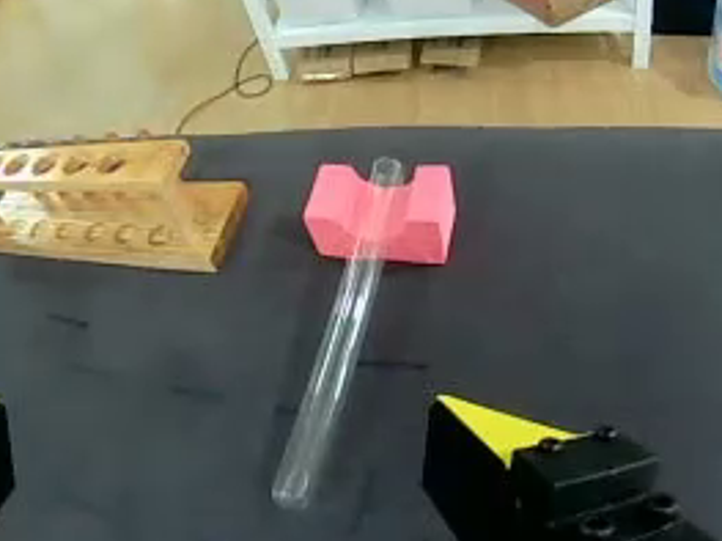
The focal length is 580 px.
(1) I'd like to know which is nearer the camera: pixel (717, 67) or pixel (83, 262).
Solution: pixel (83, 262)
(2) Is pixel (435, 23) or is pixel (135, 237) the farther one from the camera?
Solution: pixel (435, 23)
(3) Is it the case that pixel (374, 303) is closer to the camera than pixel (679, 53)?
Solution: yes
